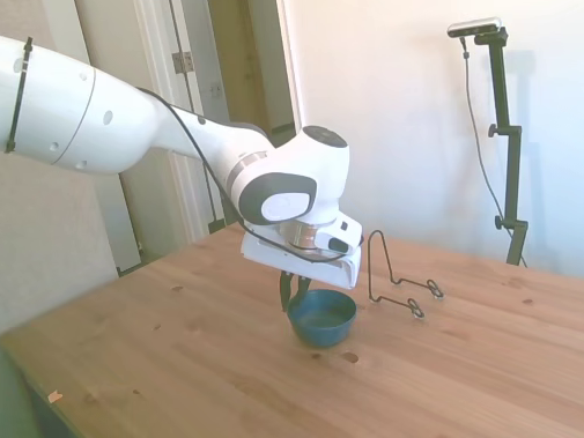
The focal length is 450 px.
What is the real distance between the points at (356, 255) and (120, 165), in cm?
37.9
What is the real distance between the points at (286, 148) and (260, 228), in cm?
17.0
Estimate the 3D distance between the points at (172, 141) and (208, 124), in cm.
5.7
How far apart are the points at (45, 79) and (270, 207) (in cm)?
29.3
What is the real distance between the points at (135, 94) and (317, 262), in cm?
38.9
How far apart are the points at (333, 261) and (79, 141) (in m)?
0.422
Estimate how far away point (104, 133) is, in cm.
44.6
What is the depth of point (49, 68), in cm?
41.8
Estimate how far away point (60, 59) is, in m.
0.435
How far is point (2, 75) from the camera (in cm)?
39.2
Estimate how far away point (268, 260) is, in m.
0.751
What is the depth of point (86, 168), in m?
0.462
